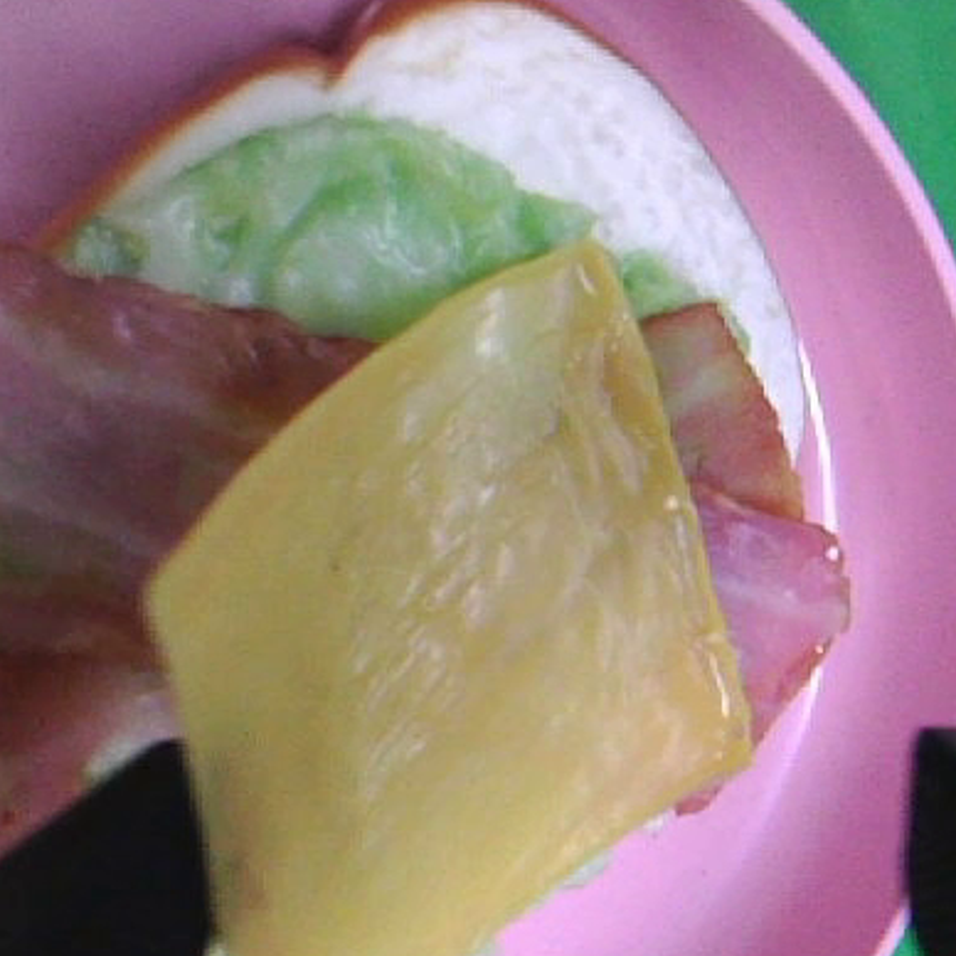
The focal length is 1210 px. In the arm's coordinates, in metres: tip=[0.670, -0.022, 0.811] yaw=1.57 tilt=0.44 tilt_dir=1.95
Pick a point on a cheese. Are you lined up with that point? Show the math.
Cheese: at (457, 678)
Going straight down, the gripper lands at: (462, 722)
Gap right in the image ≈ 0.000 m
Gap up in the image ≈ 0.005 m
Image right, in the arm's axes = (cos(yaw), sin(yaw)) = (cos(1.57), sin(1.57)) = (0.001, 1.000)
Image up, in the arm's axes = (-sin(yaw), cos(yaw)) = (-1.000, 0.001)
Move = gap right × image right + gap up × image up = 0.000 × (0.001, 1.000) + 0.005 × (-1.000, 0.001) = (-0.005, 0.000) m
Goal = tip + move = (0.670, -0.022) + (-0.005, 0.000) = (0.665, -0.022) m
Length of the move = √((-0.005)² + 0.000²) = 0.005 m
Lined up (within 0.02 m)? 0.005 < 0.02, so yes
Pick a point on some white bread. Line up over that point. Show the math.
White bread: at (553, 114)
Going straight down, the gripper lands at: (462, 722)
Gap right in the image ≈ 0.022 m
Gap up in the image ≈ 0.072 m
Image right, in the arm's axes = (cos(yaw), sin(yaw)) = (cos(1.57), sin(1.57)) = (0.001, 1.000)
Image up, in the arm's axes = (-sin(yaw), cos(yaw)) = (-1.000, 0.001)
Move = gap right × image right + gap up × image up = 0.022 × (0.001, 1.000) + 0.072 × (-1.000, 0.001) = (-0.072, 0.022) m
Goal = tip + move = (0.670, -0.022) + (-0.072, 0.022) = (0.598, 0.000) m
Length of the move = √((-0.072)² + 0.022²) = 0.075 m
Lined up before the move (within 0.02 m)? 0.075 ≥ 0.02, so no
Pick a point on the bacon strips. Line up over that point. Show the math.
Bacon strips: at (48, 444)
Going straight down, the gripper lands at: (462, 722)
Gap right in the image ≈ -0.042 m
Gap up in the image ≈ 0.033 m
Image right, in the arm's axes = (cos(yaw), sin(yaw)) = (cos(1.57), sin(1.57)) = (0.001, 1.000)
Image up, in the arm's axes = (-sin(yaw), cos(yaw)) = (-1.000, 0.001)
Move = gap right × image right + gap up × image up = -0.042 × (0.001, 1.000) + 0.033 × (-1.000, 0.001) = (-0.033, -0.042) m
Goal = tip + move = (0.670, -0.022) + (-0.033, -0.042) = (0.637, -0.064) m
Length of the move = √((-0.033)² + (-0.042)²) = 0.053 m
Lined up before the move (within 0.02 m)? 0.053 ≥ 0.02, so no
